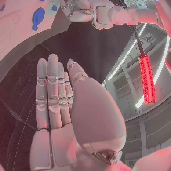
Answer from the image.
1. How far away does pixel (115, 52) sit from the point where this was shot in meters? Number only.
1.171
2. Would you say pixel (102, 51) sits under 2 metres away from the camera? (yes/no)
Yes.
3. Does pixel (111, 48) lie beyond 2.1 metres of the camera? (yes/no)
No.
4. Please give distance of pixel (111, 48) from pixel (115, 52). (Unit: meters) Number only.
0.148
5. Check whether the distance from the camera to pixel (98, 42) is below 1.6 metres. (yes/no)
Yes.
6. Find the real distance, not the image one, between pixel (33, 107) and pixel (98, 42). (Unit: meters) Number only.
1.306
